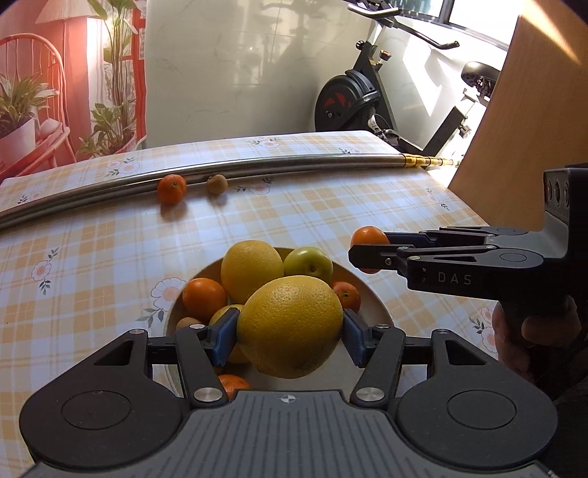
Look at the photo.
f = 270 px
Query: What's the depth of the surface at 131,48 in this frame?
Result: ~72.9 cm.
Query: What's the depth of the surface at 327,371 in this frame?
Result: ~21.4 cm.
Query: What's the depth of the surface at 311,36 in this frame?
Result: ~123.9 cm.
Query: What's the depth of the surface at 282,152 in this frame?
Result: ~49.6 cm.
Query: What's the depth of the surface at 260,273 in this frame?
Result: ~22.2 cm.
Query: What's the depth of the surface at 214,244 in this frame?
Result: ~30.1 cm.
